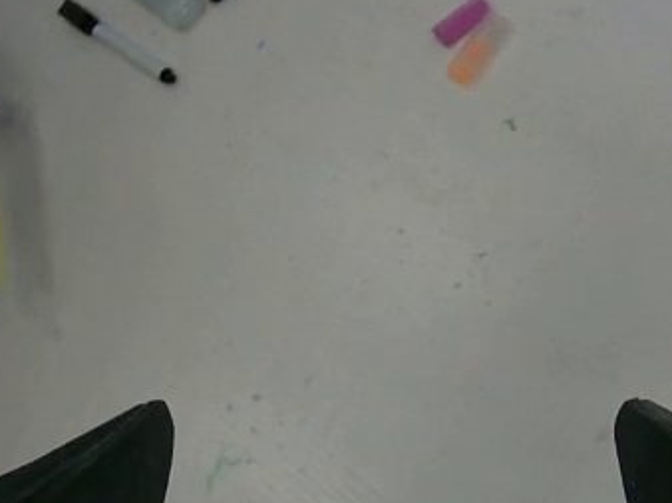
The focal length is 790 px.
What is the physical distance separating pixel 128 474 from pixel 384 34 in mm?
350

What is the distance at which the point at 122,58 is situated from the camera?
0.501 meters

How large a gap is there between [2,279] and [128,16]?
0.180m

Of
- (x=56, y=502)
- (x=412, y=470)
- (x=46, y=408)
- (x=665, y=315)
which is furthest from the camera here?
(x=46, y=408)

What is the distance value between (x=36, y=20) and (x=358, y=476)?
37.4 cm

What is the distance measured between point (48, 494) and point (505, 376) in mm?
281

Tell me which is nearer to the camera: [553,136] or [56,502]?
[56,502]

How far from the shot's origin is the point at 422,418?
14.29 inches

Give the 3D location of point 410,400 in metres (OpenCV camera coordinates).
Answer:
(0.036, 0.071, 0.367)

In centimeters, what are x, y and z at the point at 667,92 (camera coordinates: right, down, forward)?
(15.8, -7.6, 36.4)

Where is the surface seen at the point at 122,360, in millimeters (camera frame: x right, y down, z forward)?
(-116, 60, 435)

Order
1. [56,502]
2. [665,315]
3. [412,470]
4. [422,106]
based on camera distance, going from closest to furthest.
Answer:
[56,502] < [665,315] < [412,470] < [422,106]

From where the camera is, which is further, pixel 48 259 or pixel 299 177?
pixel 48 259

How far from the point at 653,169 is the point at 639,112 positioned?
0.031m

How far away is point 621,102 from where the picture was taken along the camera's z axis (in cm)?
37.1

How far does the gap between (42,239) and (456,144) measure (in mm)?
255

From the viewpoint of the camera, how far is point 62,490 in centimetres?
10.2

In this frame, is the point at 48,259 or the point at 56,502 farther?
the point at 48,259

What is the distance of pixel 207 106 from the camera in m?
0.465

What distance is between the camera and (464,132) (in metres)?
0.398

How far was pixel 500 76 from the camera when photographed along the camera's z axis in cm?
40.0

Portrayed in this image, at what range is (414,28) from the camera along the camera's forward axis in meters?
0.428

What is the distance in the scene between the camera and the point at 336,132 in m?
0.427
